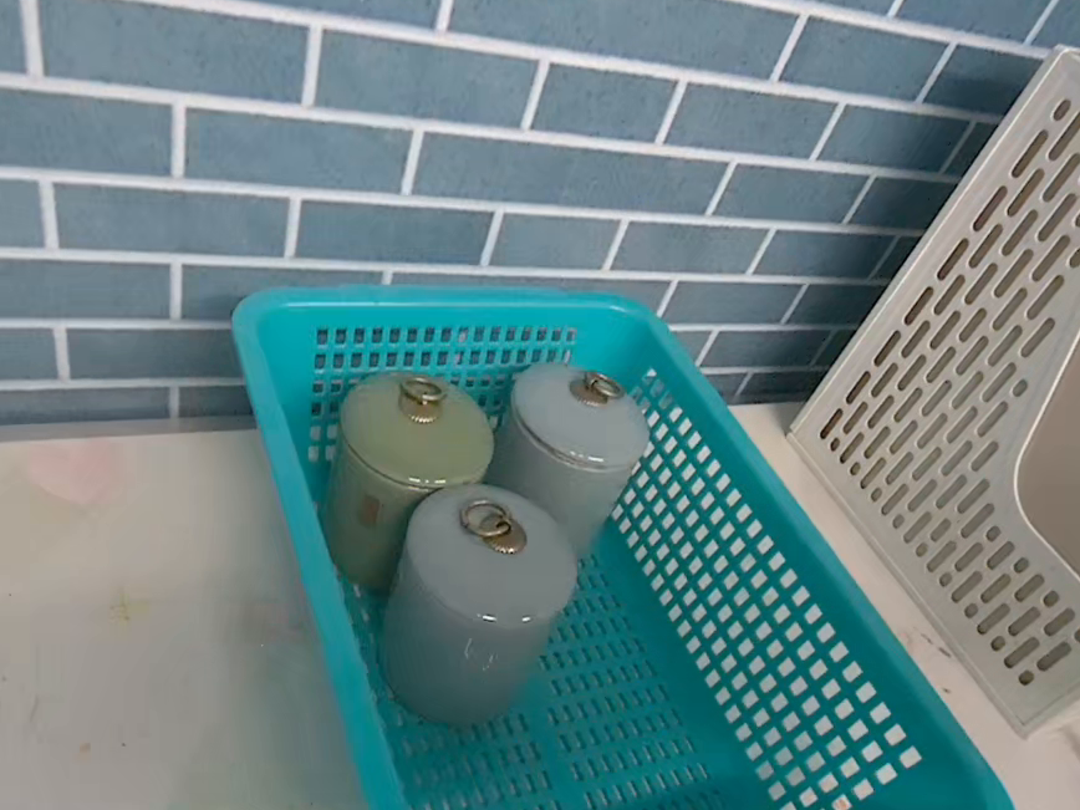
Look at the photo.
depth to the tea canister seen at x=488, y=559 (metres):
0.374
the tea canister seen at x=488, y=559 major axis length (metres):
0.113
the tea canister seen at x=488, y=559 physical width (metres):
0.074
